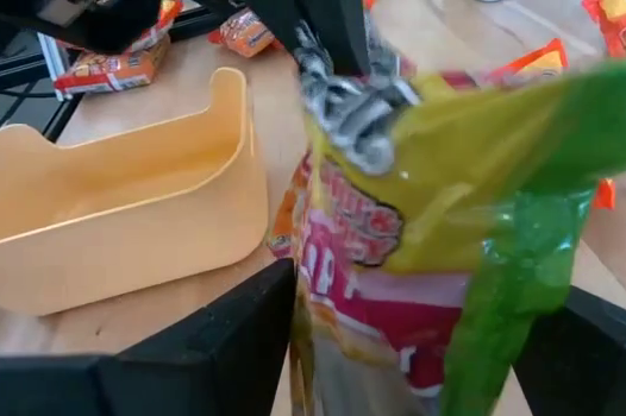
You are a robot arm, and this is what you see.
Forward gap along the gripper's axis between gripper tips and the yellow bin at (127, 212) in centimetres? Leave out the unit.
Answer: 9
How should I move, left or right, to get my gripper in line with the yellow bin?
Answer: left
